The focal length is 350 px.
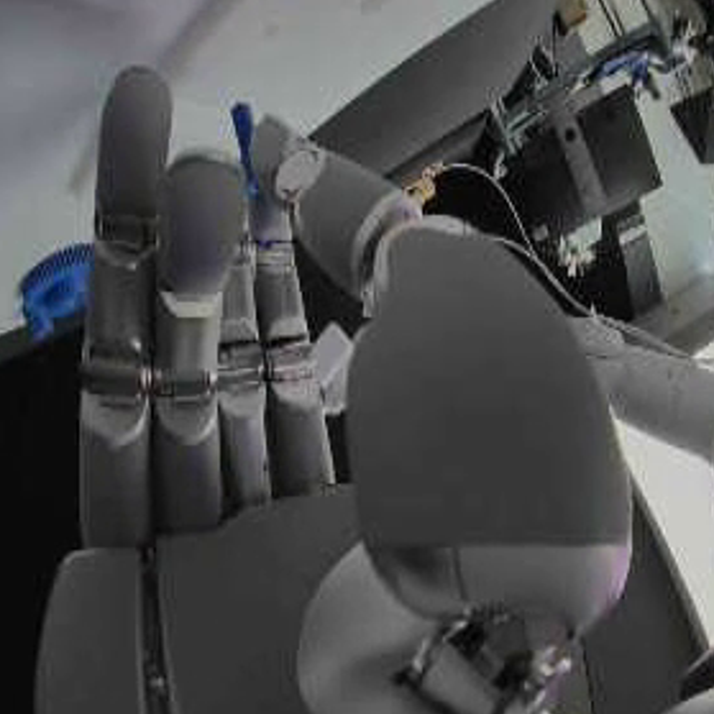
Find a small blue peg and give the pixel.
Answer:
(241, 144)

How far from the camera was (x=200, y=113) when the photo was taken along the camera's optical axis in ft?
0.438

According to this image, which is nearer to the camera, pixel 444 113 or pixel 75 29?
pixel 75 29

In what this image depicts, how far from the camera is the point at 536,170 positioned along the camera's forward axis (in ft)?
3.607

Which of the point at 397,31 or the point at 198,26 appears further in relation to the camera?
the point at 397,31

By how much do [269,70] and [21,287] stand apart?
0.185 meters

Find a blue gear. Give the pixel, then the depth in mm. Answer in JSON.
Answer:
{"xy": [52, 280], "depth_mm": 153}

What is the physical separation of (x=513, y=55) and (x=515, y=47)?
0.090 feet

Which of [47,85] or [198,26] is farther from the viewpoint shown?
[198,26]

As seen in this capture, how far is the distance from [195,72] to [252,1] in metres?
0.034

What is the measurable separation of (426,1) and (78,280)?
0.826 feet

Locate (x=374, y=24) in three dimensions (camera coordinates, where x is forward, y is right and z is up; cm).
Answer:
(14.3, 1.2, 13.6)

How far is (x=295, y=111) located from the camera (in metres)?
0.191

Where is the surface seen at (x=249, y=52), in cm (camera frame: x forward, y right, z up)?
(11.4, -4.3, 9.9)

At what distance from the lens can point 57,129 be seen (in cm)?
8.2

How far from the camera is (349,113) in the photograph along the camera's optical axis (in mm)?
261

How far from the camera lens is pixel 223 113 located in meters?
0.146

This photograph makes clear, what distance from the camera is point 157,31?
7.9 centimetres

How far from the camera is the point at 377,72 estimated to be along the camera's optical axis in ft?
0.672
